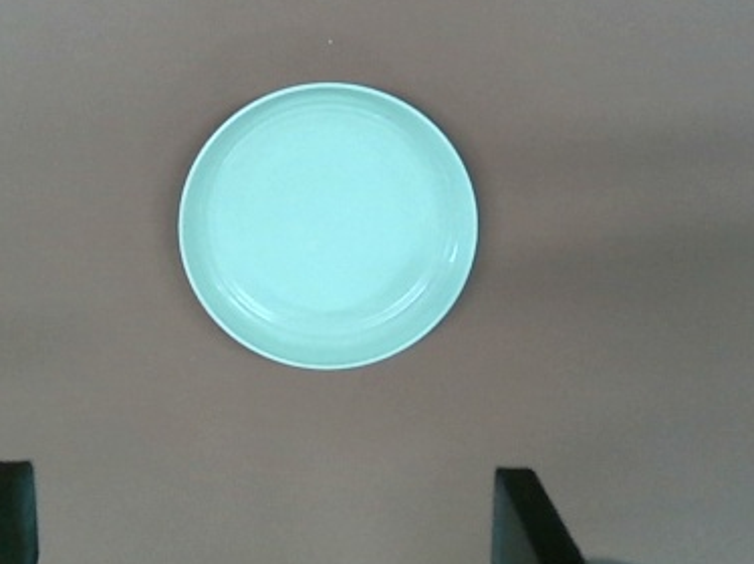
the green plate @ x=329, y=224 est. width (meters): 0.202
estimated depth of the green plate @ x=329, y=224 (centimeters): 53.8
